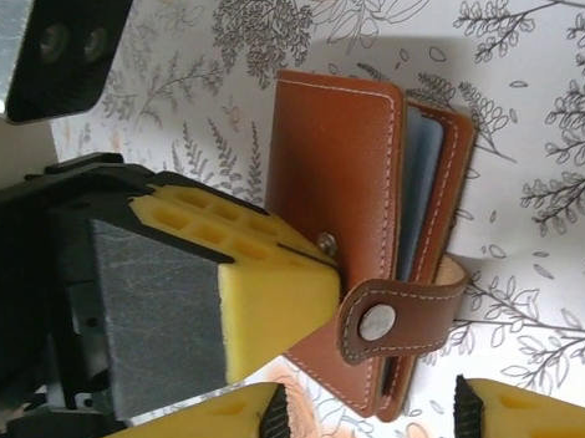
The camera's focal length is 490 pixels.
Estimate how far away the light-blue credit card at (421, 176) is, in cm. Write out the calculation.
True size ≈ 4.1 cm
Opposite edges: (415, 259), (426, 117)
Size in the image = √((426 − 415)² + (259 − 117)²) = 142 px
Distance from the camera = focal length × true size / size in the image = 490 × 4.1 / 142 = 14.1 cm
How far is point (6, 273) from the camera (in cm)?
11.7
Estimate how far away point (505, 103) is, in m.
0.129
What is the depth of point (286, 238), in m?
0.155
